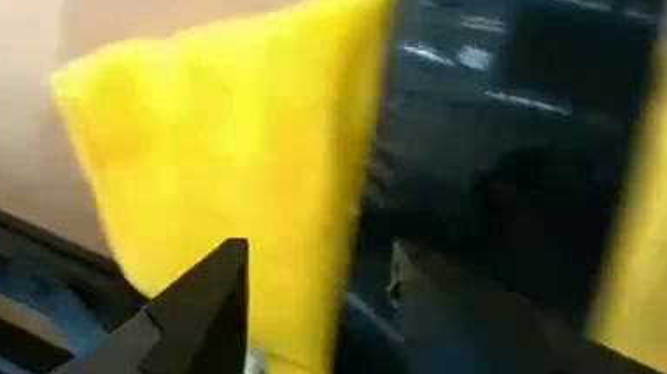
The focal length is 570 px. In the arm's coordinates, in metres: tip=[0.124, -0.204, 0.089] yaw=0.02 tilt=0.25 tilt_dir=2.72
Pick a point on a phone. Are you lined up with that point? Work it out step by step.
Phone: pixel (508, 107)
Where the gripper would land: (351, 180)
Gap right in the image ≈ 0.038 m
Gap up in the image ≈ 0.026 m
Image right, in the arm's axes = (cos(yaw), sin(yaw)) = (cos(0.02), sin(0.02)) = (1.000, 0.020)
Image up, in the arm's axes = (-sin(yaw), cos(yaw)) = (-0.020, 1.000)
Move = gap right × image right + gap up × image up = 0.038 × (1.000, 0.020) + 0.026 × (-0.020, 1.000) = (0.037, 0.027) m
Goal = tip + move = (0.124, -0.204) + (0.037, 0.027) = (0.161, -0.177) m
Distance to move = √(0.037² + 0.027²) = 0.046 m
Lined up (within 0.02 m)? 0.046 ≥ 0.02, so no
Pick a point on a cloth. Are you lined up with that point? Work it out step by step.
Cloth: pixel (210, 142)
Where the gripper would land: (351, 180)
Gap right in the image ≈ -0.048 m
Gap up in the image ≈ 0.008 m
Image right, in the arm's axes = (cos(yaw), sin(yaw)) = (cos(0.02), sin(0.02)) = (1.000, 0.020)
Image up, in the arm's axes = (-sin(yaw), cos(yaw)) = (-0.020, 1.000)
Move = gap right × image right + gap up × image up = -0.048 × (1.000, 0.020) + 0.008 × (-0.020, 1.000) = (-0.048, 0.007) m
Goal = tip + move = (0.124, -0.204) + (-0.048, 0.007) = (0.076, -0.197) m
Distance to move = √((-0.048)² + 0.007²) = 0.049 m
Lined up (within 0.02 m)? 0.049 ≥ 0.02, so no
